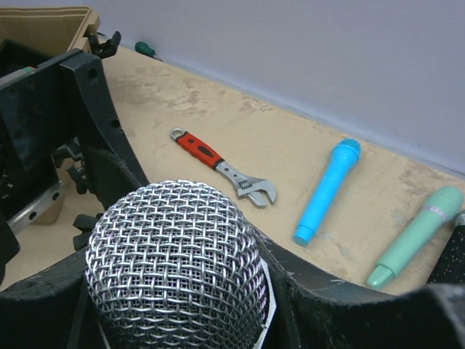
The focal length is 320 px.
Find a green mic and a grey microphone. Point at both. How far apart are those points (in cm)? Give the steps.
Green mic: at (439, 210), depth ~ 49.1 cm
Grey microphone: at (179, 283), depth ~ 6.9 cm
Difference in the image plane ~ 39.9 cm
Depth difference = 49.1 - 6.9 = 42.2 cm
Total distance = sqrt(difference in the image plane**2 + depth difference**2) = sqrt(39.9**2 + 42.2**2) = 58.1 cm
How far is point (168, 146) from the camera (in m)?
0.645
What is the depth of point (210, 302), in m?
0.070
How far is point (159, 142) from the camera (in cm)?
65.3
